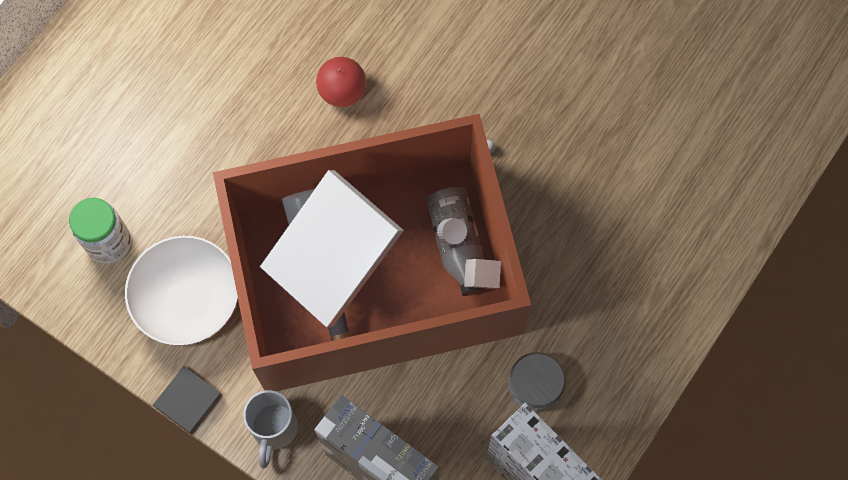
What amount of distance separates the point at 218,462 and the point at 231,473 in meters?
0.035

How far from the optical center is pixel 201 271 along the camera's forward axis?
2.121 metres

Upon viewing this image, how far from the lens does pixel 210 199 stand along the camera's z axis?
2.164 m

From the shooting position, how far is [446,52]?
2.241 m

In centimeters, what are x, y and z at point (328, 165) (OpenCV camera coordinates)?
(-14.2, -11.1, 203.9)

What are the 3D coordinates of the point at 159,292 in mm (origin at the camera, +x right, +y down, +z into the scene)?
(-407, 81, 2111)

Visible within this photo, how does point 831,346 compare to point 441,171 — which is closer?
point 441,171

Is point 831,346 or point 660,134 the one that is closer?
point 660,134

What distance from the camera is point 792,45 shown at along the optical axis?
2241 millimetres

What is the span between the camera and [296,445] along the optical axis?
2043 millimetres

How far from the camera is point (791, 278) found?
9.347 ft

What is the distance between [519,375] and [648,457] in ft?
2.612

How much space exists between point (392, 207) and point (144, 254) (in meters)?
0.388

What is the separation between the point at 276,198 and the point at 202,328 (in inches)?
9.00

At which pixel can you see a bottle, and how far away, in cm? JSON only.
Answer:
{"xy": [465, 249], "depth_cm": 206.7}

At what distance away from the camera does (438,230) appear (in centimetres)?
205.5

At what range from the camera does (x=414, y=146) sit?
204.8cm

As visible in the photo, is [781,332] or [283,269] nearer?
[283,269]
